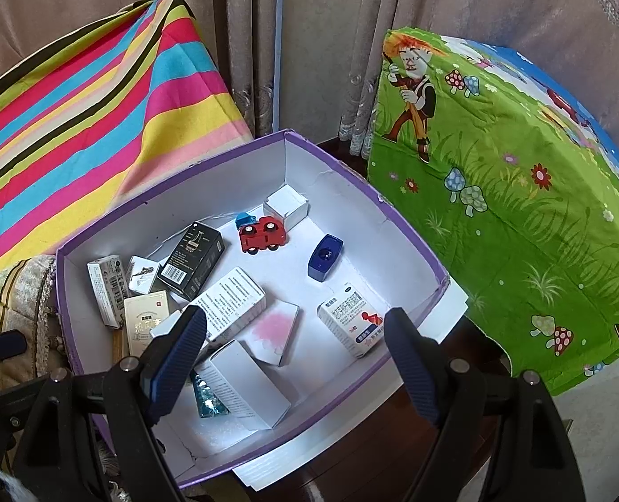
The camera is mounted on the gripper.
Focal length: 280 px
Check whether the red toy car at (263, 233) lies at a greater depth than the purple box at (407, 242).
yes
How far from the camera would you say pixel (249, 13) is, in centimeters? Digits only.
43.6
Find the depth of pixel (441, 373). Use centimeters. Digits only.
7.2
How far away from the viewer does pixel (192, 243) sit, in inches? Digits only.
11.3
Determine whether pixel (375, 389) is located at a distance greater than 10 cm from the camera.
yes
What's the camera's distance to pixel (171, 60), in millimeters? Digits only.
244
